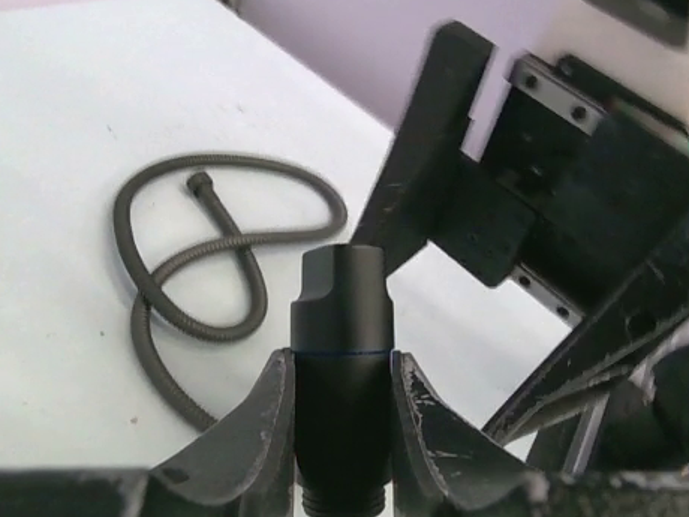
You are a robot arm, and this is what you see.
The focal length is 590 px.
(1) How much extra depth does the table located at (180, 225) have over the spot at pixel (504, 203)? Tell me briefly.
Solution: by 0.286 meters
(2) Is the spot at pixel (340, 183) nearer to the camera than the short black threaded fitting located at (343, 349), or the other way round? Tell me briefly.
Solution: The short black threaded fitting located at (343, 349), it seems.
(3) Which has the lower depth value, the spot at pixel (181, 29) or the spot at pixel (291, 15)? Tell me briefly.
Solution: I'd say the spot at pixel (181, 29).
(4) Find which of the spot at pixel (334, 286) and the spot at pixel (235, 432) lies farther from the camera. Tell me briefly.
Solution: The spot at pixel (334, 286), by depth.
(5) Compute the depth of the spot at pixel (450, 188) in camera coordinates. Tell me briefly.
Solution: I'd say 0.253 meters.
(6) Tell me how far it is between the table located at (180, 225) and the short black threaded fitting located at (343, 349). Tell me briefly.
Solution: About 0.423 meters, straight-line.
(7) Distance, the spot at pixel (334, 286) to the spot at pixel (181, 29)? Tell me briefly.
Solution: Just about 0.723 meters.
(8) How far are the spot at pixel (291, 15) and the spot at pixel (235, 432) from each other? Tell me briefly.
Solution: Roughly 0.880 meters.
